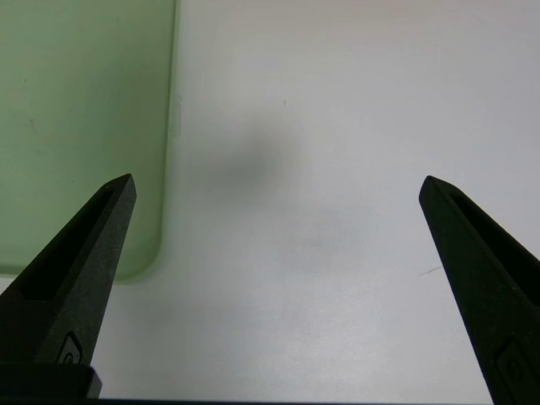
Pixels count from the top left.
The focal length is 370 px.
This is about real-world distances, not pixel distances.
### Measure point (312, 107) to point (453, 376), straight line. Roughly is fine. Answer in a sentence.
The real-world distance between point (312, 107) and point (453, 376) is approximately 23 cm.

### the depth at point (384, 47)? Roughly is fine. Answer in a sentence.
Point (384, 47) lies at roughly 29 cm from the camera.

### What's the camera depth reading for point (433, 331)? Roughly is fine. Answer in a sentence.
In this image, the depth of point (433, 331) is roughly 28 cm.

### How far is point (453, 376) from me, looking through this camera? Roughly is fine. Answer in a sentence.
The depth at point (453, 376) is 28 cm.

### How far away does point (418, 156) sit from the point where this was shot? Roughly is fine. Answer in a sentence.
Point (418, 156) lies at roughly 29 cm from the camera.

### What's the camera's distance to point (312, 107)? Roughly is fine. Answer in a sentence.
Along the camera's viewing axis, point (312, 107) is 28 cm out.

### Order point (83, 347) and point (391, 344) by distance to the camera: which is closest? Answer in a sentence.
Looking at point (83, 347) and point (391, 344), what sits nearer the lens is point (83, 347).

